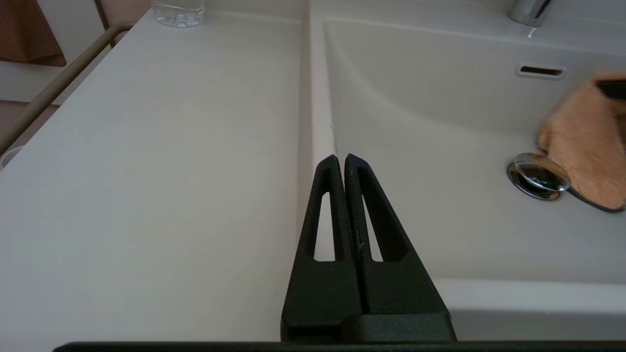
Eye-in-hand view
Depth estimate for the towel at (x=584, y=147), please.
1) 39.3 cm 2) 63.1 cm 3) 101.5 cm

1)

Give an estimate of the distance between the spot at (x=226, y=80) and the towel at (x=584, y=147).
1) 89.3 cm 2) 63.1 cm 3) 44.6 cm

3)

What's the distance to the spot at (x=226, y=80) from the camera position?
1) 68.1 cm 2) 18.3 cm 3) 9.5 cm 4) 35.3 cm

4)

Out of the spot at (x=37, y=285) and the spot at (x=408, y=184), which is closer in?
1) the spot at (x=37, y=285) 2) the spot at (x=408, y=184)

1)

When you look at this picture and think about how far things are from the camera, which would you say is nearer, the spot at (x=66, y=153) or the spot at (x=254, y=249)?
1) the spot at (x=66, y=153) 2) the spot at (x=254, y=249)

2)

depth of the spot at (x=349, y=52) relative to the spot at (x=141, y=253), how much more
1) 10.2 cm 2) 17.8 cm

2)

